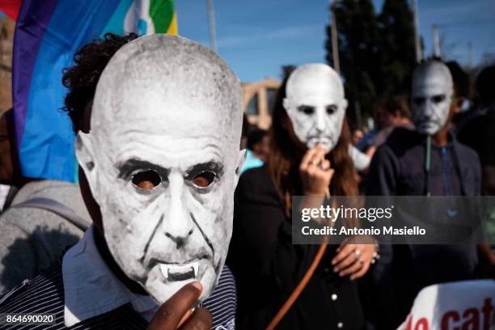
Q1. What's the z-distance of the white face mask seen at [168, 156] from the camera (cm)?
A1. 70.8 centimetres.

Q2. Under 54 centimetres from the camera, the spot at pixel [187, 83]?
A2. No.

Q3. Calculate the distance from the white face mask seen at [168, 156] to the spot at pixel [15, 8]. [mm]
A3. 408 millimetres.

